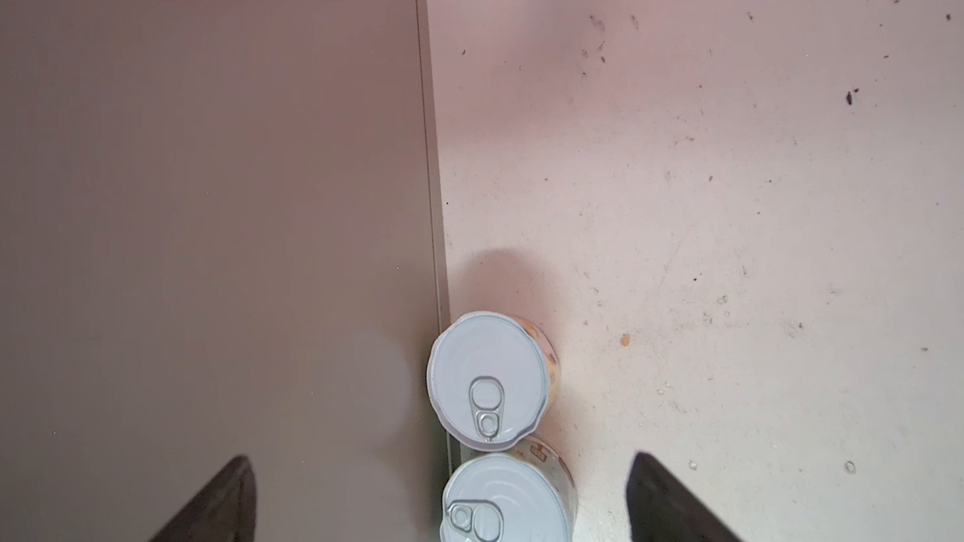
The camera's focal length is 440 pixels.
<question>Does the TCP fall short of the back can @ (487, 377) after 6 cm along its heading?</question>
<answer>yes</answer>
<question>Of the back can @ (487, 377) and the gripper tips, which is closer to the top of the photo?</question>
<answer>the back can @ (487, 377)</answer>
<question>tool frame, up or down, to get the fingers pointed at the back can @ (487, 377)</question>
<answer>down</answer>
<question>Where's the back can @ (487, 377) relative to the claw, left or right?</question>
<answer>right</answer>
